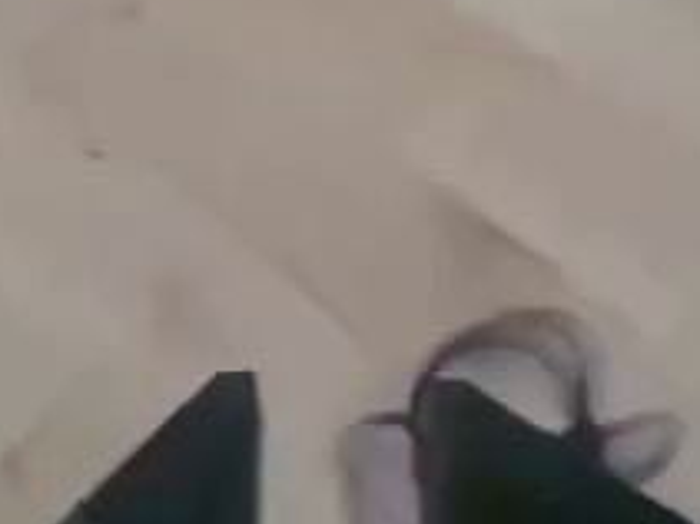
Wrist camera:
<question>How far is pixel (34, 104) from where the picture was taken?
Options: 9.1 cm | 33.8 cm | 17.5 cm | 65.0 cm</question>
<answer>33.8 cm</answer>
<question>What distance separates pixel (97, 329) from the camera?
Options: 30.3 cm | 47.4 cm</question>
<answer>30.3 cm</answer>
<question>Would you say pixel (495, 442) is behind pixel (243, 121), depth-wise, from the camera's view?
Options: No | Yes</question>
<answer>No</answer>
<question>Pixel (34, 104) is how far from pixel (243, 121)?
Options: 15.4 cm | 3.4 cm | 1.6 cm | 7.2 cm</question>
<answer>7.2 cm</answer>
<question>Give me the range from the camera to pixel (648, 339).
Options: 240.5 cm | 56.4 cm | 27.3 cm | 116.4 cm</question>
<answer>27.3 cm</answer>
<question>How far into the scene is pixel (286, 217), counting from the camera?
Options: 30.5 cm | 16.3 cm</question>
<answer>30.5 cm</answer>
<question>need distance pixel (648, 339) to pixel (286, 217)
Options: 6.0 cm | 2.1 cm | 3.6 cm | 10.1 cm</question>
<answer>10.1 cm</answer>
